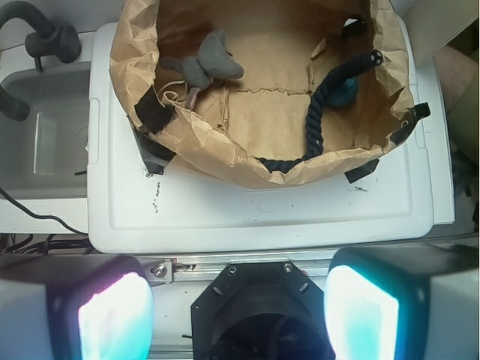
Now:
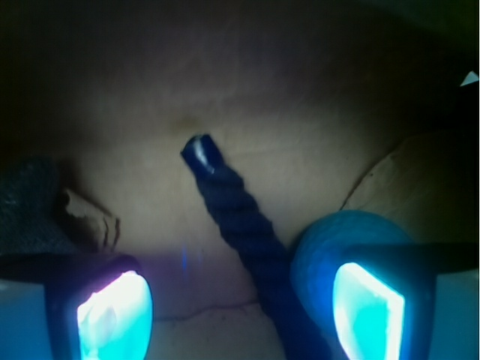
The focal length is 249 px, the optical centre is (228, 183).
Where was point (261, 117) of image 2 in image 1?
[280, 34]
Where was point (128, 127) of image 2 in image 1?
[240, 31]
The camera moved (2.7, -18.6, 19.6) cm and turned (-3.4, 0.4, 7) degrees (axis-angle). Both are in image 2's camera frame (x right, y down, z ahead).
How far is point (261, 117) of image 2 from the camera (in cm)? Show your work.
Same point in image 1: (280, 34)
Lens distortion: too large to triangulate
Estimated depth ≈ 9.2 cm
